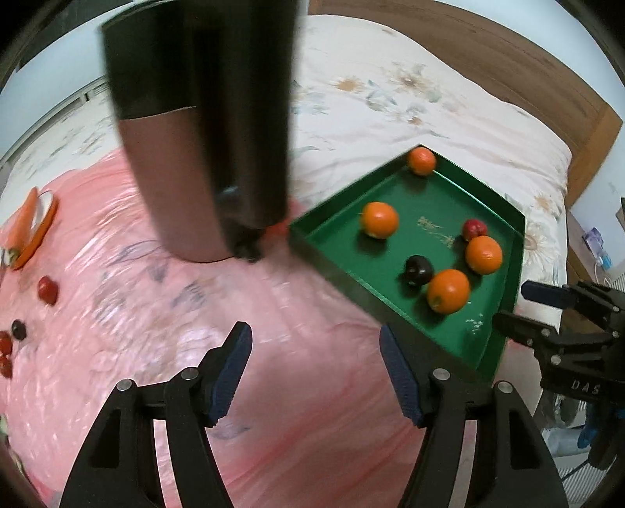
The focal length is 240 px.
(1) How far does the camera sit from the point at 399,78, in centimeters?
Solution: 48.8
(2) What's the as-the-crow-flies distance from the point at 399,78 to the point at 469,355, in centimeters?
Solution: 68.2
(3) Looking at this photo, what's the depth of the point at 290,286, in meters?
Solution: 0.204
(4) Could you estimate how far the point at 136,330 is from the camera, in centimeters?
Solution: 16.0
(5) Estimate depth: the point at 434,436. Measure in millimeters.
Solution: 46
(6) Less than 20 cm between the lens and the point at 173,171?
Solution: yes
